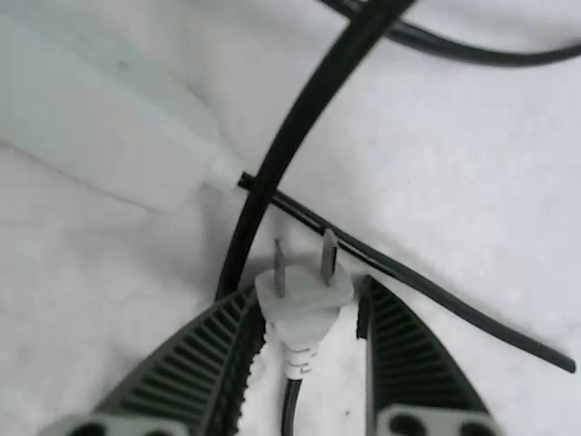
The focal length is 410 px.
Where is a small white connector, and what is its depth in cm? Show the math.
Location: (301, 297)
Opposite edges: (265, 318), (352, 286)
Span in pixels = sqrt((352 - 265)^2 + (318 - 286)^2) = 93 px
Actual span ≈ 2.7 cm
Distance from the camera = focal length * actual span / span in pixels = 410 * 2.7 / 93 = 11.9 cm
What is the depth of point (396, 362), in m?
0.09
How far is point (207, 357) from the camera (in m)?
0.10
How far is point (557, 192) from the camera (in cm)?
14.6
